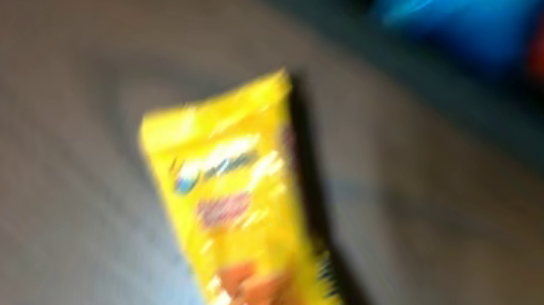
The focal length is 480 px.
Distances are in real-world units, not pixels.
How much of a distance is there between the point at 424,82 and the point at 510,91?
0.034 metres

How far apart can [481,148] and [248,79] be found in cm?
10.1

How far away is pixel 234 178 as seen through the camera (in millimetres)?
190

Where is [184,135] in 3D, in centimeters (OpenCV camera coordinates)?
(-3.4, -0.6, 20.0)

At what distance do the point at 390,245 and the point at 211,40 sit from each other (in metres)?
0.116

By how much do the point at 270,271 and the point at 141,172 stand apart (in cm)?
7.9

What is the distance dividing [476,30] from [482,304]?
115mm

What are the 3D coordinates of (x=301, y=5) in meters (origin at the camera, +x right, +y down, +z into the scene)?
(0.013, -0.061, 0.204)

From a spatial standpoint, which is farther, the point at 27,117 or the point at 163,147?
the point at 27,117

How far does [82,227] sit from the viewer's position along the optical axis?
231 mm

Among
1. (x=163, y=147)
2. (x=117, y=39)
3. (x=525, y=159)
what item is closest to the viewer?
(x=525, y=159)

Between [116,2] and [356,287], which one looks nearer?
[356,287]

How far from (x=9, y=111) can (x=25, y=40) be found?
0.034 metres

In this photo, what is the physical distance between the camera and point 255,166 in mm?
188

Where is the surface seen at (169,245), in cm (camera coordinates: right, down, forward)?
(-4.5, 4.2, 21.9)

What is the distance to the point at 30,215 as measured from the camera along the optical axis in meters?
0.238

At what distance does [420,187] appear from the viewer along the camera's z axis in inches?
7.48

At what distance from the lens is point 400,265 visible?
19.2 cm

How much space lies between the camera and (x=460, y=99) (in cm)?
18.6

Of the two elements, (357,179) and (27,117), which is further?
(27,117)

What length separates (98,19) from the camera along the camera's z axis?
23.0cm

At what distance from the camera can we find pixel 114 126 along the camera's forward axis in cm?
22.7

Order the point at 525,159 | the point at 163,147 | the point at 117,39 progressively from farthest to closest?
the point at 117,39 → the point at 163,147 → the point at 525,159
